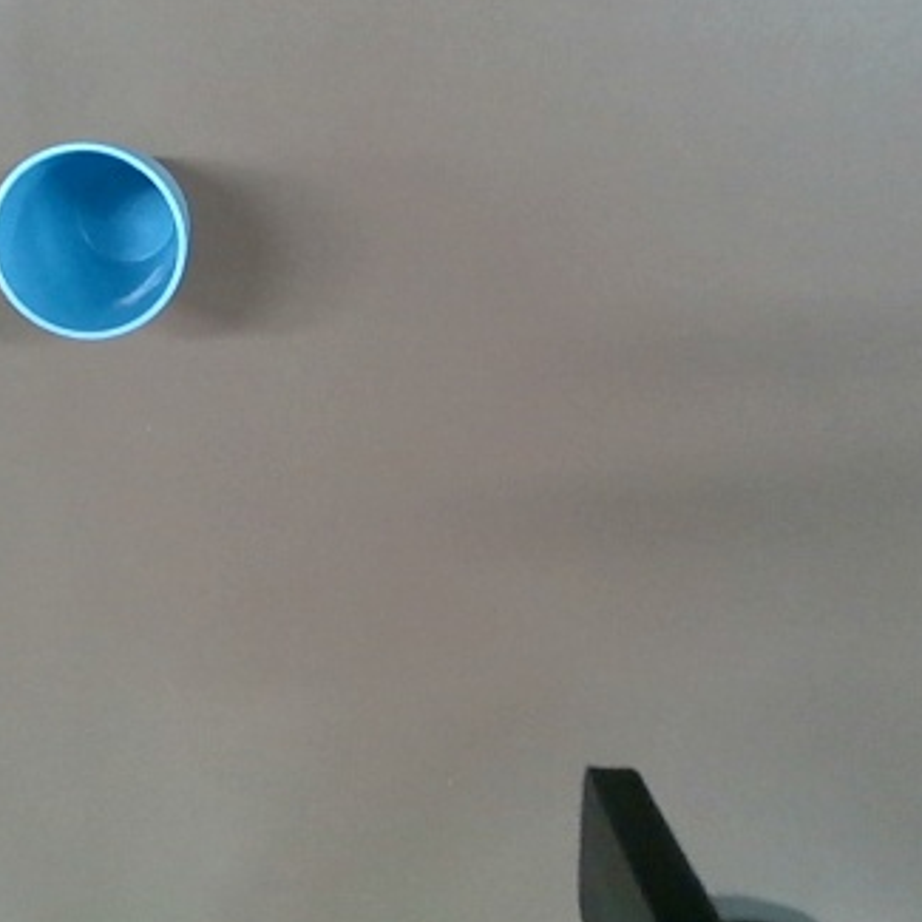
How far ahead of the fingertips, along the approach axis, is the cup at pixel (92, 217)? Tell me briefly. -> Around 0.376 metres forward.
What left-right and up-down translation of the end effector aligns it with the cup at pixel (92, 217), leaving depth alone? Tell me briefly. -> 0.105 metres left and 0.100 metres up, roughly.
